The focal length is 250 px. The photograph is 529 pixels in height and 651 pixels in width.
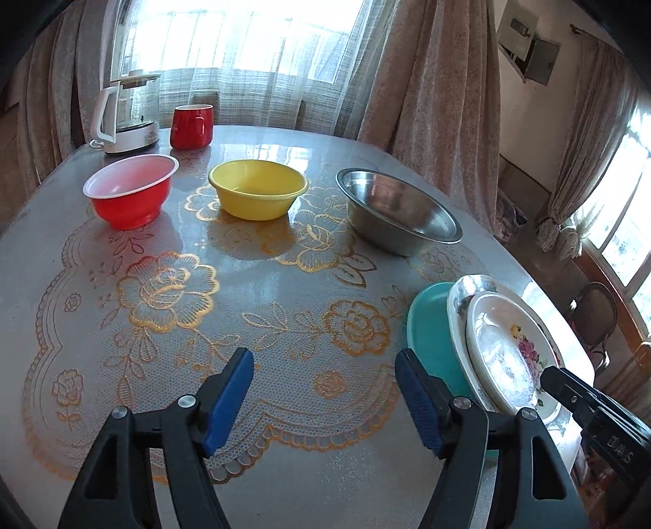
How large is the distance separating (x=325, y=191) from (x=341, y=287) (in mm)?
204

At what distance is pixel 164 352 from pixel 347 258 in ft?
0.641

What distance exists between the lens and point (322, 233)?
0.285 metres

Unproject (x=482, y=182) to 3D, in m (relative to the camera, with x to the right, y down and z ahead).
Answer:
(0.915, -0.580, 1.137)

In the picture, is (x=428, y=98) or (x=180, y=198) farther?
(x=428, y=98)

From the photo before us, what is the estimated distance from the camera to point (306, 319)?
19.3 cm

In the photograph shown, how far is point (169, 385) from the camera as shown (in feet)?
0.410

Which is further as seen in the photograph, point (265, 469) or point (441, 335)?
point (441, 335)

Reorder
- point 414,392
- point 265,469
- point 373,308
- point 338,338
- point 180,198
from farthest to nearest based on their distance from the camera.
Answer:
1. point 180,198
2. point 373,308
3. point 338,338
4. point 265,469
5. point 414,392

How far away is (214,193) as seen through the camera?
0.289 meters

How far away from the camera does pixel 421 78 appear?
66.1 centimetres

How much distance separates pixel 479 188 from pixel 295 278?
139.7cm

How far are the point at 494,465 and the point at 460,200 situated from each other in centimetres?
127.4

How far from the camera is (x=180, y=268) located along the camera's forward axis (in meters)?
0.191

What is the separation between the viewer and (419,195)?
33.7cm

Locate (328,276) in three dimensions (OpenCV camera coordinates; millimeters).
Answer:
(4, -7, 235)

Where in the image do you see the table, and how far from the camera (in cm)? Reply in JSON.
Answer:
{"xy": [285, 285], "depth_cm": 21.3}

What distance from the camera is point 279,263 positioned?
0.230 meters
